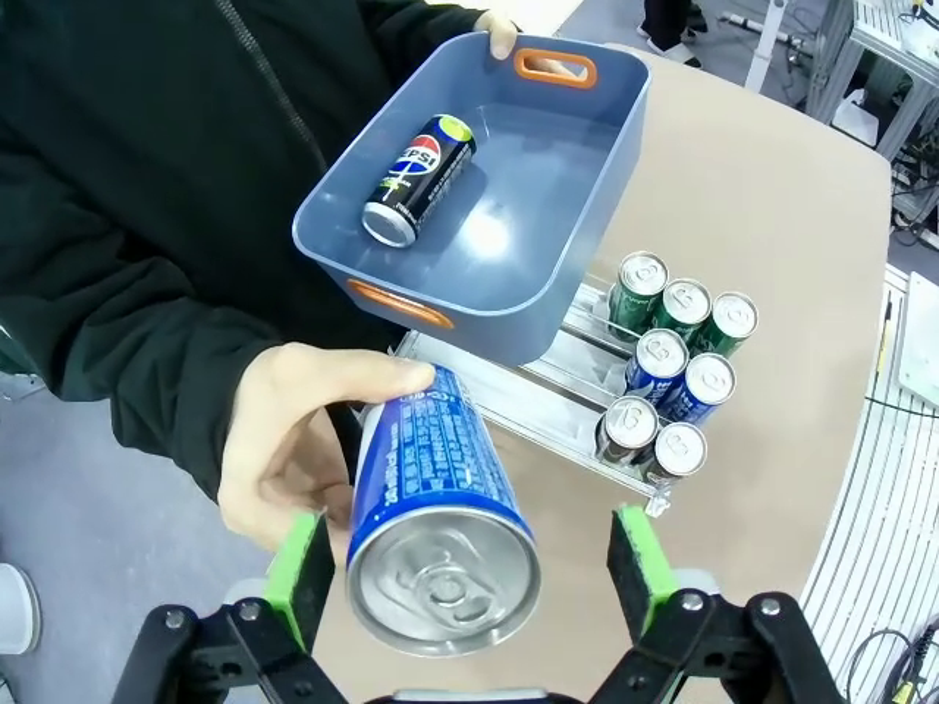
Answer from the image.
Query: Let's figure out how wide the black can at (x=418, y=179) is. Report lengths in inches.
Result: That'd be about 1.8 in.
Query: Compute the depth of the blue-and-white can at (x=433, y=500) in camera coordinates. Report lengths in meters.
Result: Looks like 0.144 m.
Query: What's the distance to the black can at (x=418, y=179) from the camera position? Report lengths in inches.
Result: Roughly 15.8 in from the viewpoint.
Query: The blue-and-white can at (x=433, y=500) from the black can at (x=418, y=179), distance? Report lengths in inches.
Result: It comes to 12.5 in.
